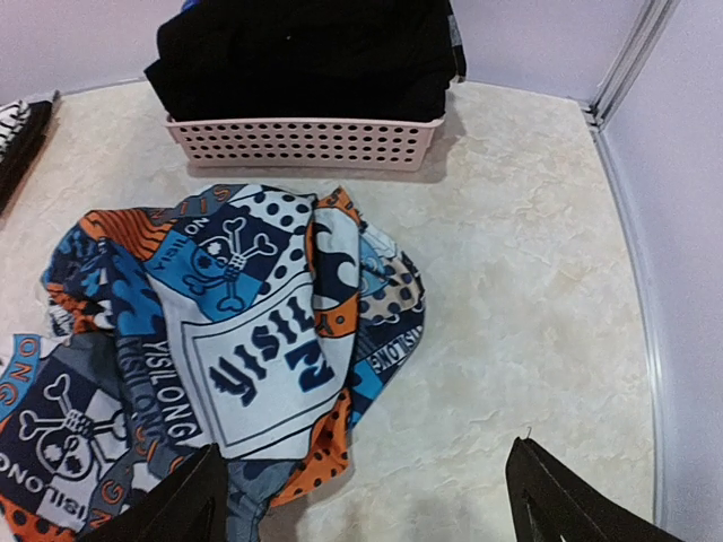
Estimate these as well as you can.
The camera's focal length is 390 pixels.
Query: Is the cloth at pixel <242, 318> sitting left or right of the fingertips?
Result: Hmm, left.
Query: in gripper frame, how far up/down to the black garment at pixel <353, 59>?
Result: It's 13.2 cm up.
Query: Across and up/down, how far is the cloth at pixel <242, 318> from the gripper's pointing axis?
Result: The gripper should go 9.4 cm left and 6.8 cm down.
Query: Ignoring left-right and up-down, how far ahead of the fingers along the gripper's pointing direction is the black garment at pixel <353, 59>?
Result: About 33.2 cm along the axis.
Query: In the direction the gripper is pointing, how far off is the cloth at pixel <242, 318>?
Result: Still 18.3 cm.
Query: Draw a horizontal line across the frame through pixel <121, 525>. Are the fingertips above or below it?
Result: The fingertips appear above pixel <121, 525> in the frame.
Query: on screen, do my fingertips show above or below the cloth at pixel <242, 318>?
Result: In the camera image, the fingertips are below the cloth at pixel <242, 318>.
